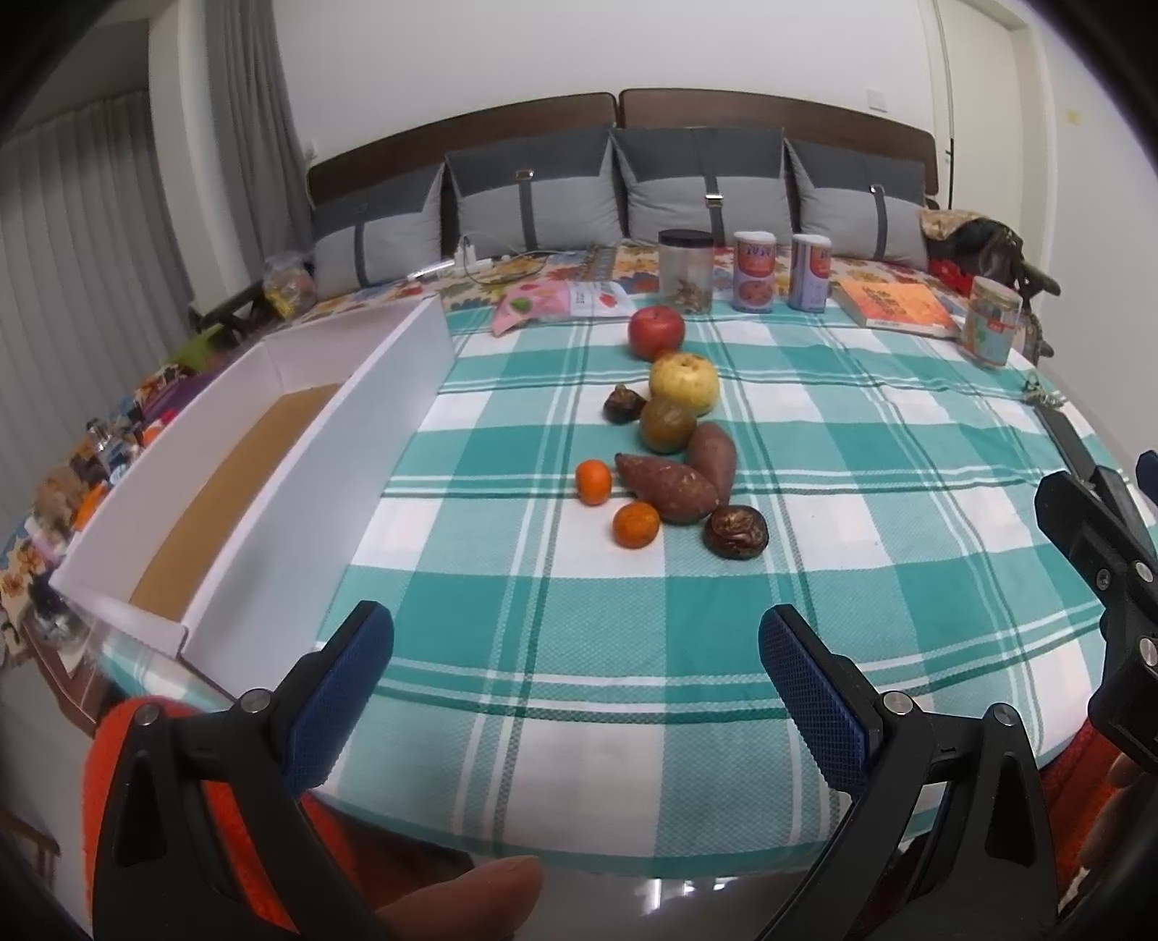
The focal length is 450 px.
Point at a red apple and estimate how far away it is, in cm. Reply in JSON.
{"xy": [653, 328], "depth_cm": 47.5}
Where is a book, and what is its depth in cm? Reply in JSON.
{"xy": [910, 308], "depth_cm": 54.0}
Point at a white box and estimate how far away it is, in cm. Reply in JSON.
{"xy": [259, 602], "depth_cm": 21.5}
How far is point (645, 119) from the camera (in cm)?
113.3
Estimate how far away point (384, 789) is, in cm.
18.8
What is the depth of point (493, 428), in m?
0.438
